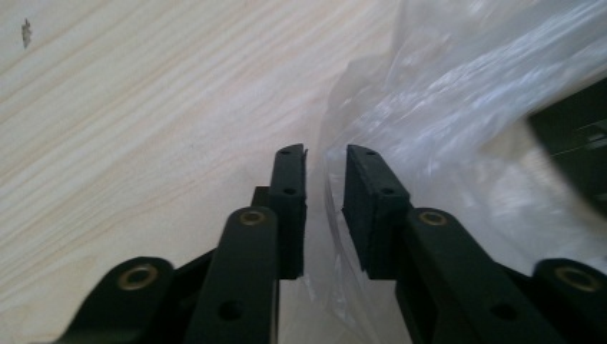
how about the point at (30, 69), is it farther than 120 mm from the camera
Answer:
Yep
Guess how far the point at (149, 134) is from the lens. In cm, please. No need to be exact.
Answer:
14 cm
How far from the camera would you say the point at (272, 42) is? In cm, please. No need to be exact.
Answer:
14 cm
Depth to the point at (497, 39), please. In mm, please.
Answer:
115 mm
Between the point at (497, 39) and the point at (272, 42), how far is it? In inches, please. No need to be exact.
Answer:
4 in
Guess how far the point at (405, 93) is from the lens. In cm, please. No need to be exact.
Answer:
12 cm
